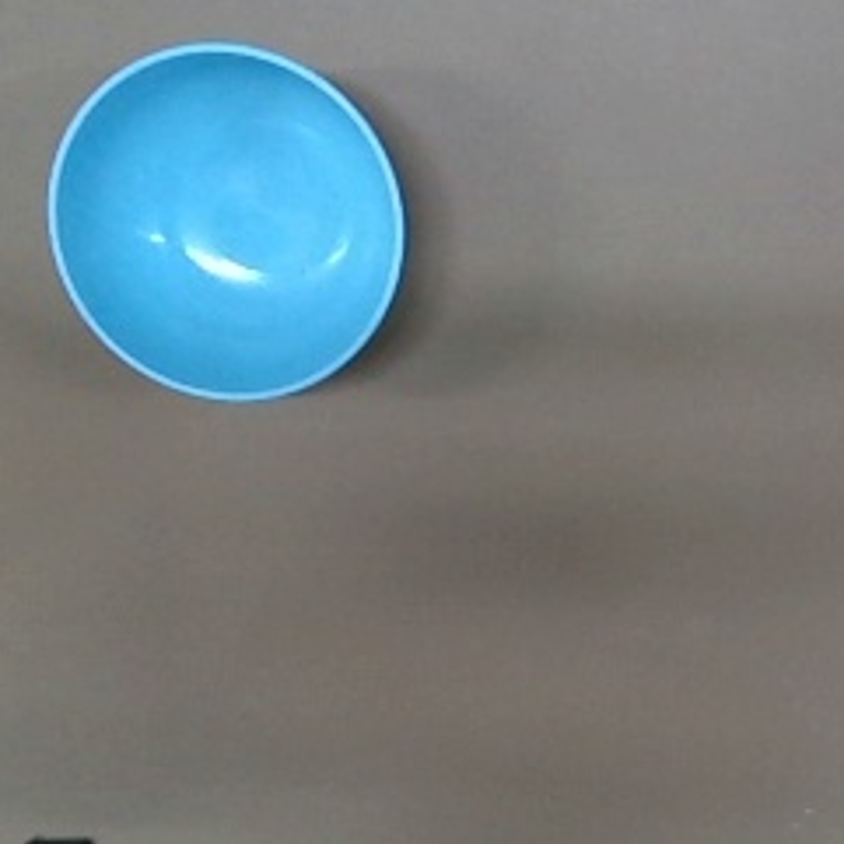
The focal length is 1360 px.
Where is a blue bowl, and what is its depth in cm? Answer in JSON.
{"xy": [225, 197], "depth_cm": 55.5}
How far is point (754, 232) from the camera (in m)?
0.56
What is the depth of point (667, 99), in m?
0.54
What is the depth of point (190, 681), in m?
0.61
